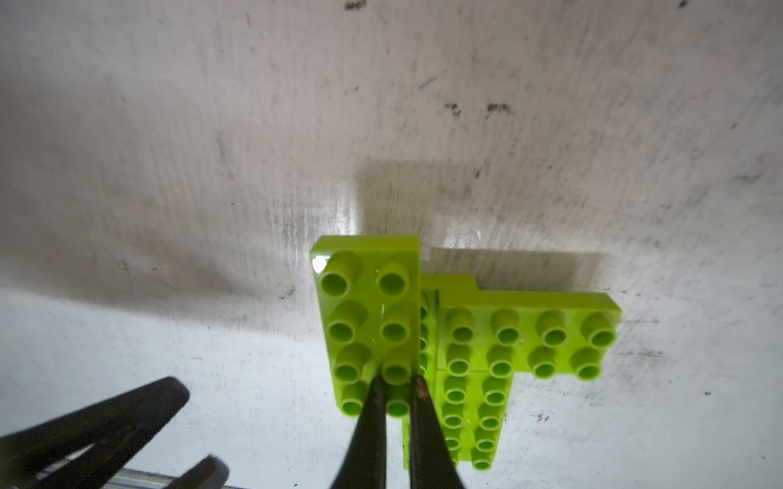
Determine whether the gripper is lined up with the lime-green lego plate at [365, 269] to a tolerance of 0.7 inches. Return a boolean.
false
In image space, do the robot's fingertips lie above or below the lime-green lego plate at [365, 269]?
below
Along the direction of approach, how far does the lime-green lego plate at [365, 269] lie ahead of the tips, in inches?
0.3 inches
